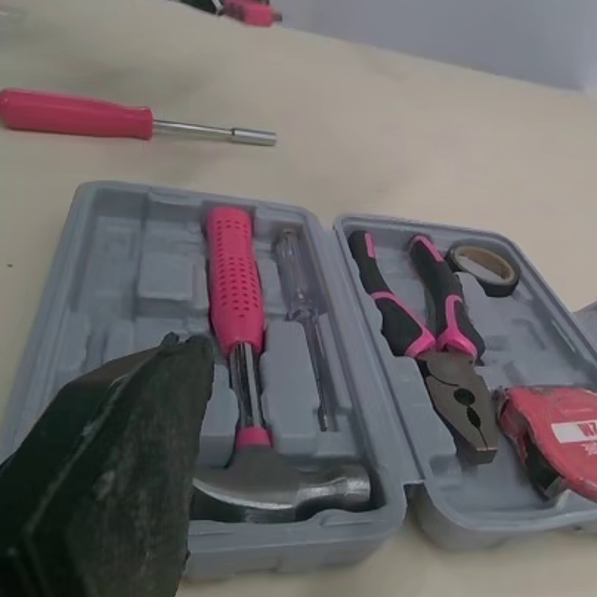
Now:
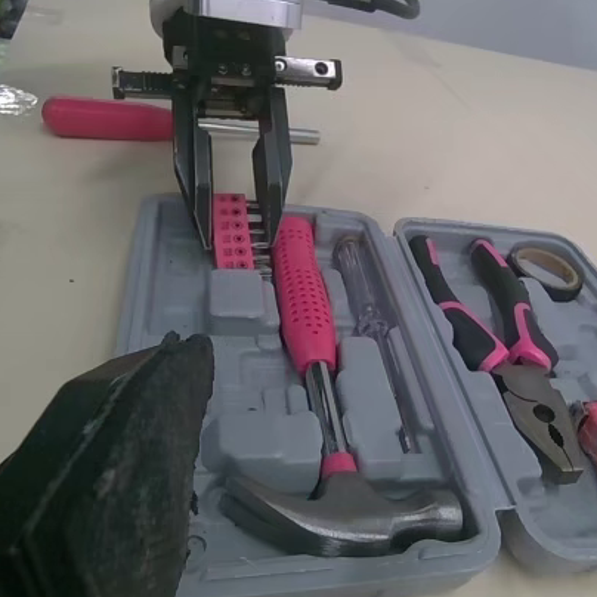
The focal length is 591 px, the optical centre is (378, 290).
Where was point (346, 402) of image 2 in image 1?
[266, 381]
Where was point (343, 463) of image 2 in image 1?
[256, 437]
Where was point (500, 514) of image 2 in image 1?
[410, 489]
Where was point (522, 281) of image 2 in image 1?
[457, 275]
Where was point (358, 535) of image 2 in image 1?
[262, 503]
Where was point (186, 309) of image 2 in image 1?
[117, 292]
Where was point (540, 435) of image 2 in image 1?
[457, 416]
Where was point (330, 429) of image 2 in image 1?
[247, 405]
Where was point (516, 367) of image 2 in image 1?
[441, 354]
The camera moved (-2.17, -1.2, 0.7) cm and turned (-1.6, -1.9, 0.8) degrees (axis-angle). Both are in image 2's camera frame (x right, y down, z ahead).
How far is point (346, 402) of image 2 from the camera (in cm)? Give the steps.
Same point in image 1: (266, 381)
Lens distortion: small
With the camera's turn undone = (266, 381) rotated by (1.6, 1.9, -0.8) degrees = (288, 365)
Shift in x = 288 - 346 = -58 px
Pixels from centre = 288 - 378 = -90 px
Depth = (focal length * move right - pixels from centre * move ahead) / shift = (591 * (-2.17) - (-90) * 0.7) / (-58) = (-1282.47 - (-63)) / (-58) = -1219.47 / (-58) = 21.0 cm
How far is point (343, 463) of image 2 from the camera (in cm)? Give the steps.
Same point in image 1: (256, 437)
Lens distortion: small
With the camera's turn undone = (256, 437) rotated by (1.6, 1.9, -0.8) degrees = (279, 420)
Shift in x = 279 - 343 = -64 px
Pixels from centre = 279 - 378 = -99 px
Depth = (focal length * move right - pixels from centre * move ahead) / shift = (591 * (-2.17) - (-99) * 0.7) / (-64) = (-1282.47 - (-69.3)) / (-64) = -1213.17 / (-64) = 19.0 cm
